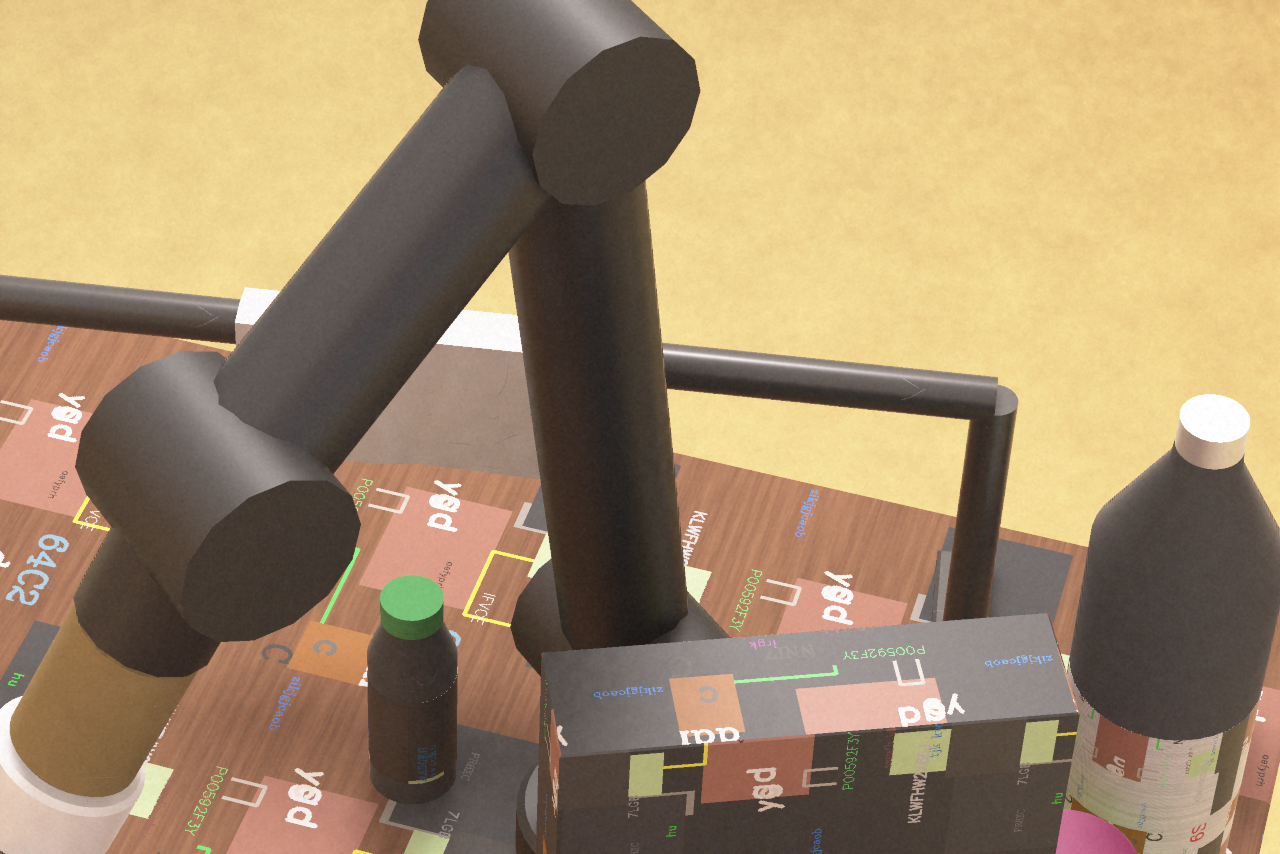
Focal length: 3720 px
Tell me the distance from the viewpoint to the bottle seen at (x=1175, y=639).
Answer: Approximately 1.62 m.
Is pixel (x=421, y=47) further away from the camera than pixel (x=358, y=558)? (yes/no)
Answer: No.
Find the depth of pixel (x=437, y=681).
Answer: Approximately 1.77 m.
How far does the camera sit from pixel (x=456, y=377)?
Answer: Approximately 1.77 m.
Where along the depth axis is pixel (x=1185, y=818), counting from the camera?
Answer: Approximately 1.70 m.
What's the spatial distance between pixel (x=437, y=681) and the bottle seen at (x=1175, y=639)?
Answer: Approximately 0.36 m.
